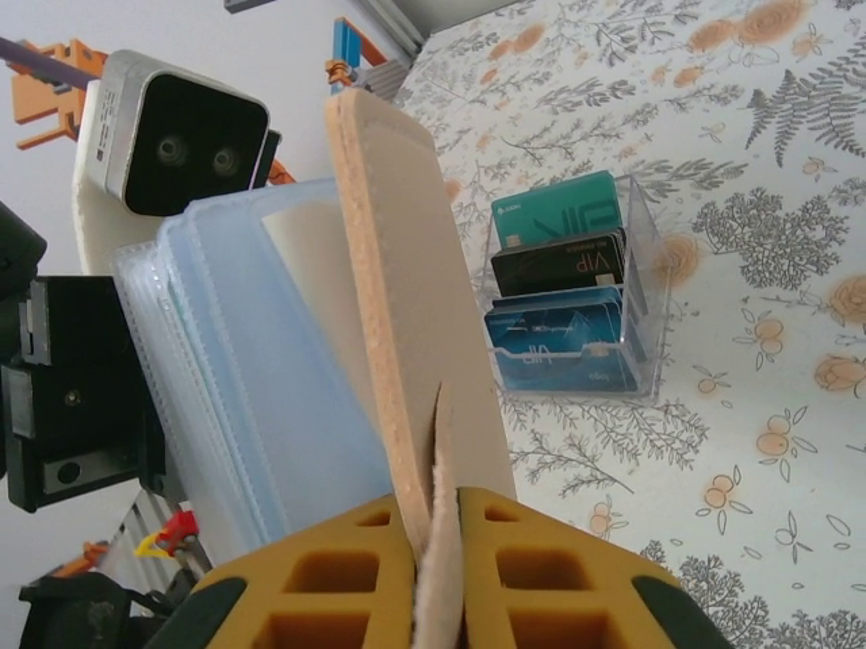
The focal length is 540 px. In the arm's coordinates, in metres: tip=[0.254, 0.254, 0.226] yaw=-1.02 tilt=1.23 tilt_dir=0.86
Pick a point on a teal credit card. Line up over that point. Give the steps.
Teal credit card: pixel (578, 206)
Where the gripper would land: (766, 640)
Gap right in the picture ≈ -0.009 m
Gap up in the picture ≈ 0.222 m
Picture right, in the arm's axes = (cos(yaw), sin(yaw)) = (cos(-1.02), sin(-1.02)) = (0.523, -0.852)
Picture up, in the arm's axes = (-sin(yaw), cos(yaw)) = (0.852, 0.523)
Move = gap right · picture right + gap up · picture up = -0.009 · (0.523, -0.852) + 0.222 · (0.852, 0.523) = (0.184, 0.124) m
Goal = tip + move = (0.254, 0.254) + (0.184, 0.124) = (0.438, 0.378) m
Length of the move = √(0.184² + 0.124²) = 0.222 m
Lined up before the move (within 0.02 m)? 0.222 ≥ 0.02, so no
